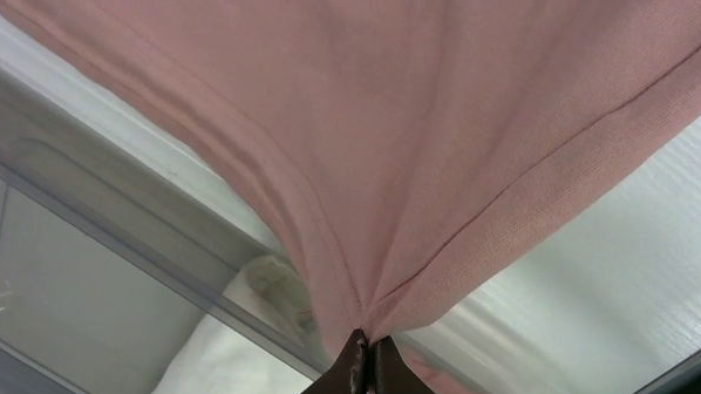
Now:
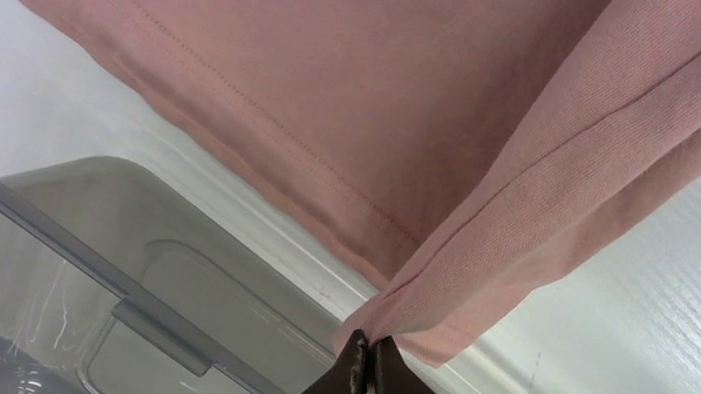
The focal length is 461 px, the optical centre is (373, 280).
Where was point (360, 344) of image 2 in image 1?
on the gripper
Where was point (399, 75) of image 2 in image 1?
out of view
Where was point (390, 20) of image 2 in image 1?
out of view
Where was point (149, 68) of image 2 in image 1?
out of view
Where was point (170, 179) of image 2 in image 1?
[13, 72]
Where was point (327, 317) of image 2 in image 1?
[183, 199]
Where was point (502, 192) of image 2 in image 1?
moved
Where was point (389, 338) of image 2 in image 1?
on the gripper
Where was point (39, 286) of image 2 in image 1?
out of view
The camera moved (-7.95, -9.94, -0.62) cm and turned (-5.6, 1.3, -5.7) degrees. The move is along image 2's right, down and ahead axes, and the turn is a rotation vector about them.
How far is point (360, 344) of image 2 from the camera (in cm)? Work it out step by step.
In image 1: it moves with the camera, so can't triangulate
Estimated depth ≈ 12.6 cm
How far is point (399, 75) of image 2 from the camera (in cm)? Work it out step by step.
In image 1: out of view, so can't triangulate
Estimated depth ≈ 17.5 cm
